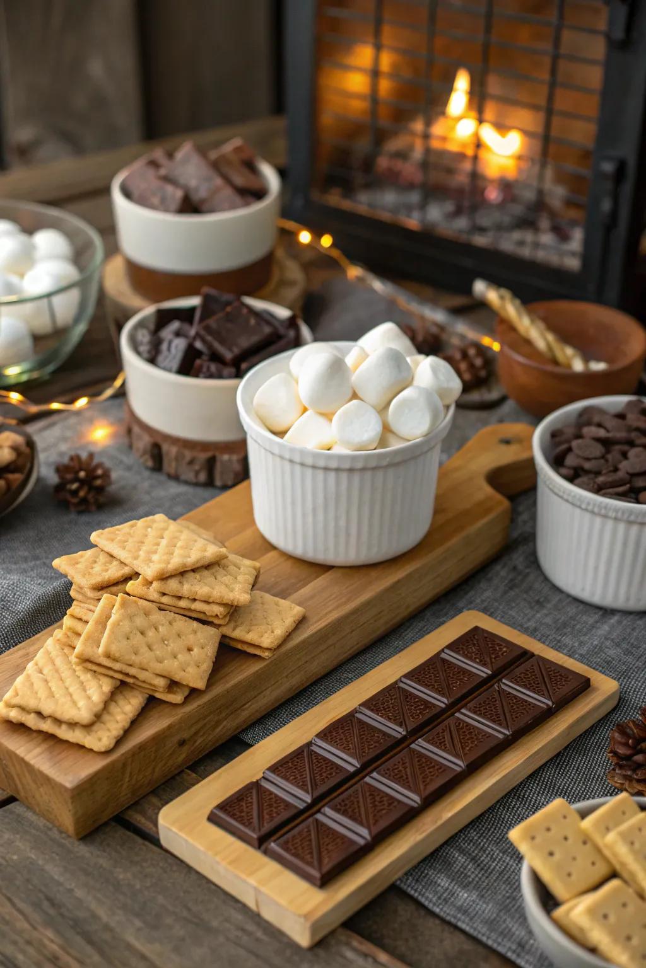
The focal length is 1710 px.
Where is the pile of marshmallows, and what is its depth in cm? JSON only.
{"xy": [358, 394], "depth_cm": 82.3}
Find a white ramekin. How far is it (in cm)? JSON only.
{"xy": [338, 489], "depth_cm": 82.4}
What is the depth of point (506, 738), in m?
0.762
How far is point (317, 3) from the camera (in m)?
1.122
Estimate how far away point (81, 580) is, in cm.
79.0
